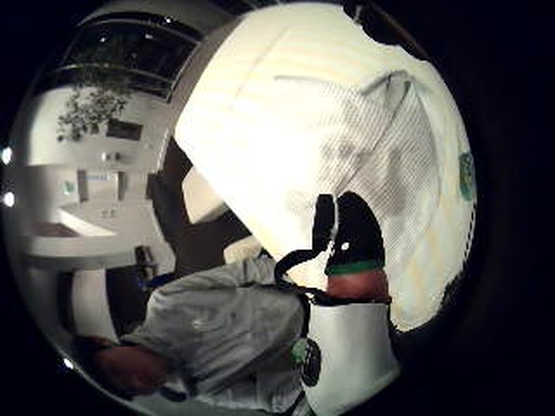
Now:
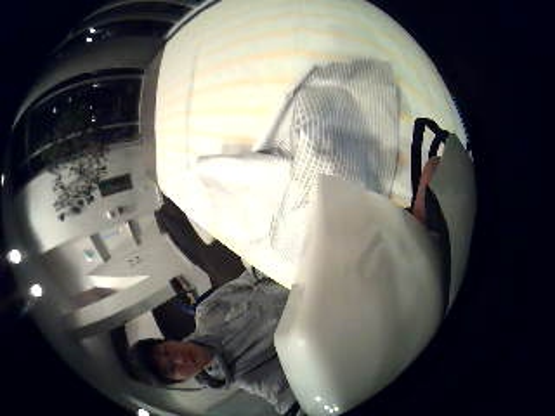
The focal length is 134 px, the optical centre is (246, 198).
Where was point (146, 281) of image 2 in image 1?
[112, 238]
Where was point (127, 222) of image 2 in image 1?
[117, 173]
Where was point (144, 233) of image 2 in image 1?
[130, 190]
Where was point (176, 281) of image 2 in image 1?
[140, 251]
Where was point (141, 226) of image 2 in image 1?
[130, 182]
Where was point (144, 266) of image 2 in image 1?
[116, 222]
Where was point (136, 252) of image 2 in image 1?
[114, 205]
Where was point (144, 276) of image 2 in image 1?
[112, 233]
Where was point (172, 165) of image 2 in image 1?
[206, 108]
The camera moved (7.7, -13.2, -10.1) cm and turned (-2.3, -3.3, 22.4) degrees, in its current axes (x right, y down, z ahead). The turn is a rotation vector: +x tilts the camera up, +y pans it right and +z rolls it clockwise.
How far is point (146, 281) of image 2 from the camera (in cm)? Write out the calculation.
In image 1: (112, 238)
Lens distortion: too large to triangulate
Depth by eye ~ 205.0 cm
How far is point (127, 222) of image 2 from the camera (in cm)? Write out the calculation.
In image 1: (117, 173)
Lens distortion: too large to triangulate
Depth by eye ~ 237.5 cm
